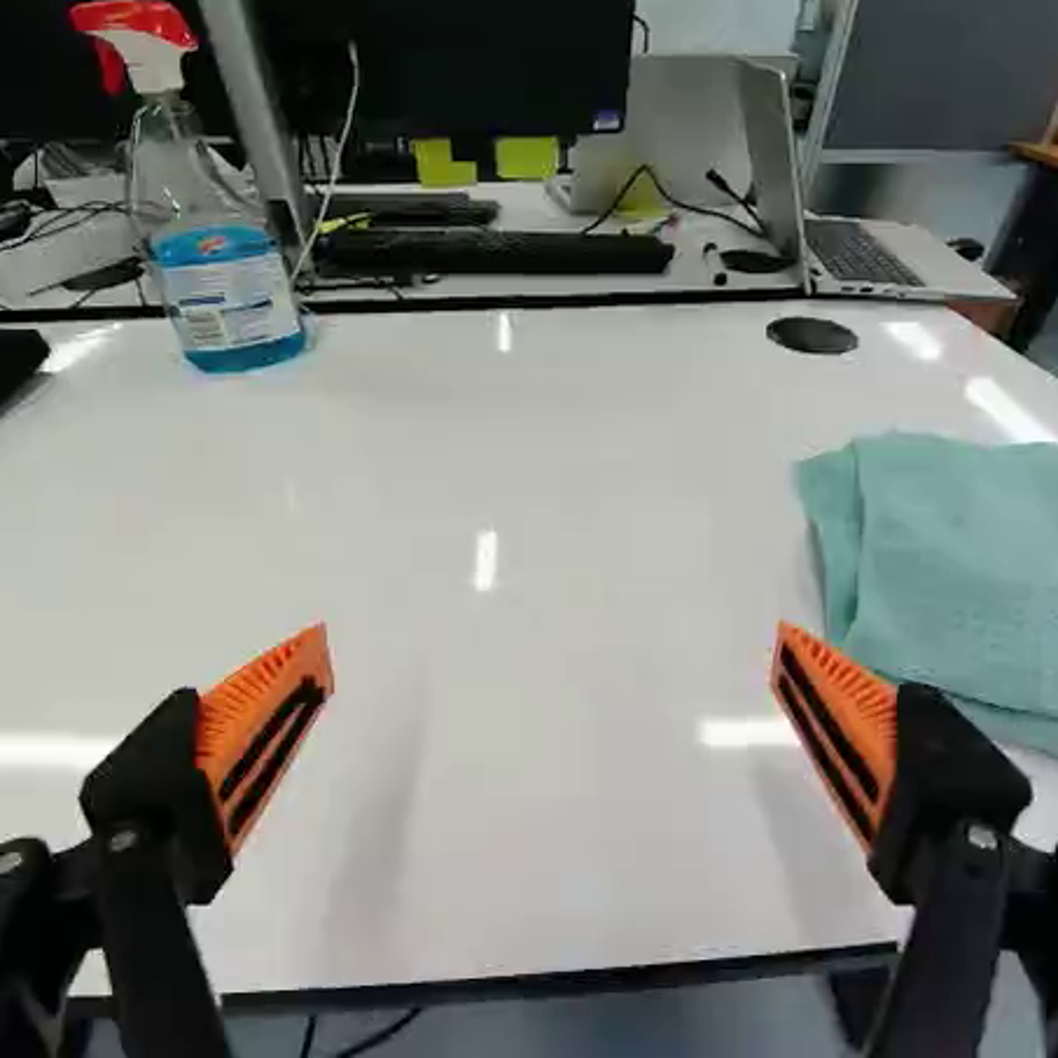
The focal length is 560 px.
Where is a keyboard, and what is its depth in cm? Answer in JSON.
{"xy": [349, 251], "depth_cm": 68.3}
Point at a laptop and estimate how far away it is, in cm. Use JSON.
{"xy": [858, 258], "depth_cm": 71.1}
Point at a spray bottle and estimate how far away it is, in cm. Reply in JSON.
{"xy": [209, 241], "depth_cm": 45.5}
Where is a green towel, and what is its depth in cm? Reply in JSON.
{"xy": [982, 580], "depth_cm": 29.6}
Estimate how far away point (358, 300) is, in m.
0.643
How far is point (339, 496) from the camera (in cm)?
37.5
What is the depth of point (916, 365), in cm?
52.9
